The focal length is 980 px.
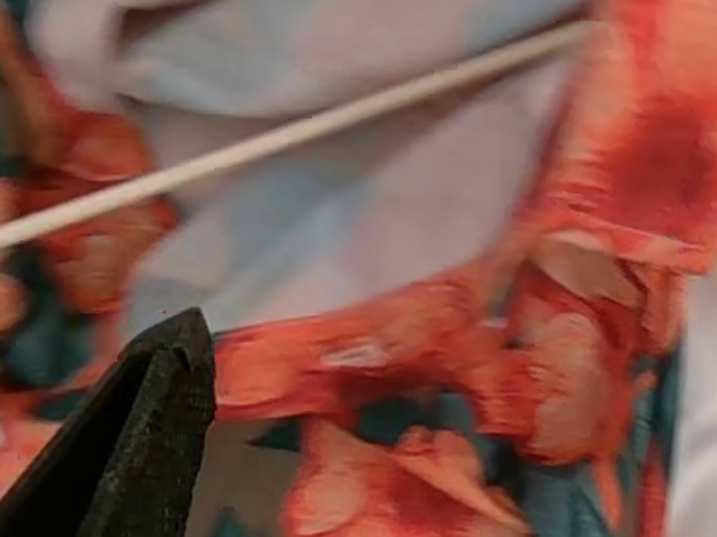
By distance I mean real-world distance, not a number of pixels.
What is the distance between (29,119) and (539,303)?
18.0 centimetres

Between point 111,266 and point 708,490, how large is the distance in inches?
8.93

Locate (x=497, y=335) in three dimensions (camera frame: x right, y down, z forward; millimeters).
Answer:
(50, 24, 347)

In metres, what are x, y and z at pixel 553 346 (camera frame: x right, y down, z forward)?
(0.070, 0.028, 0.347)

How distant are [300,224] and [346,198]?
0.018 m

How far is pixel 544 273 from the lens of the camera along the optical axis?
0.351 m

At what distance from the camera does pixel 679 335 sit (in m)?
0.348

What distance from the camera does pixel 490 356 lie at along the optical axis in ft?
1.140

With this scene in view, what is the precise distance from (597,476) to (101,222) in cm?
19.2

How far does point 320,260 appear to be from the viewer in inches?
13.28

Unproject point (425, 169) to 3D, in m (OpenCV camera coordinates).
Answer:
(0.024, -0.033, 0.338)

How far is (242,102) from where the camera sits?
1.116 feet

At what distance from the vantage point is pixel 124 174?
0.346 metres

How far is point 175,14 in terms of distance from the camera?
0.344 metres

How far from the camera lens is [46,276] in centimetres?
34.4

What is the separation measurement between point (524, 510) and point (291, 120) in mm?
158

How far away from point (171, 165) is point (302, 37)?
2.39 inches

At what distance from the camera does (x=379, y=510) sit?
0.343 metres
